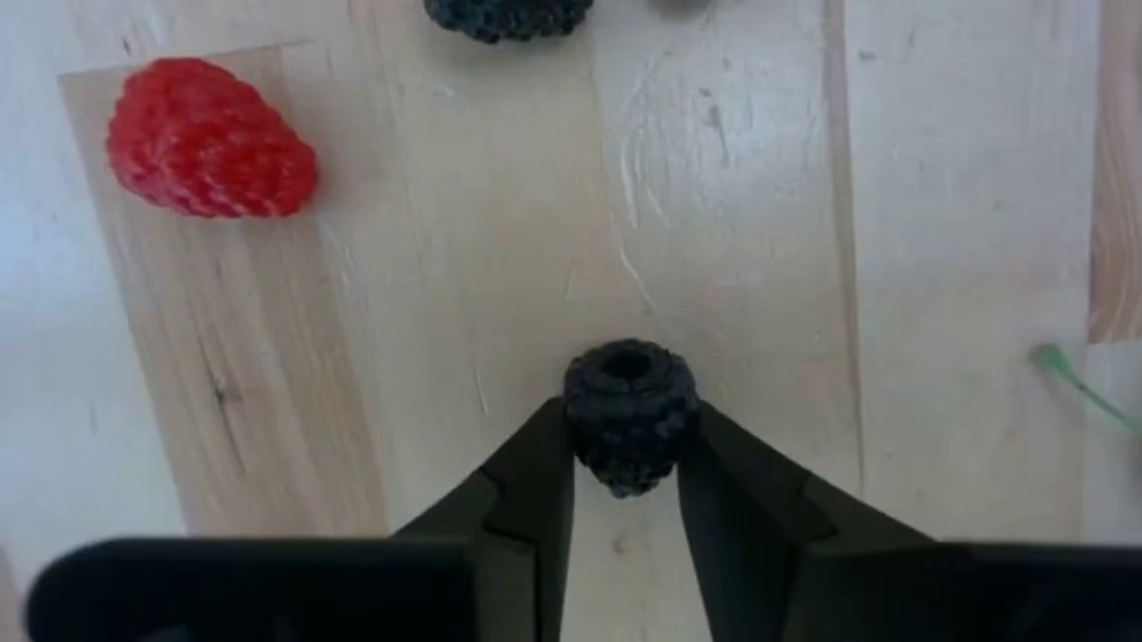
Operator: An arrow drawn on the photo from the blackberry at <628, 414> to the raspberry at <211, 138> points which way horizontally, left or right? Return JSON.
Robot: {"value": "left"}
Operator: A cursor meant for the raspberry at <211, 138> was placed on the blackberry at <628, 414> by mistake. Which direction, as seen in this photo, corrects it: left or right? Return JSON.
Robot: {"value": "left"}
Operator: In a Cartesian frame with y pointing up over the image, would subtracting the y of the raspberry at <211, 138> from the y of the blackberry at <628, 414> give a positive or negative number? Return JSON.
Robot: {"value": "negative"}
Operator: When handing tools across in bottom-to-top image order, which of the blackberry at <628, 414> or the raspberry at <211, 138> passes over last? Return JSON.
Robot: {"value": "the raspberry"}
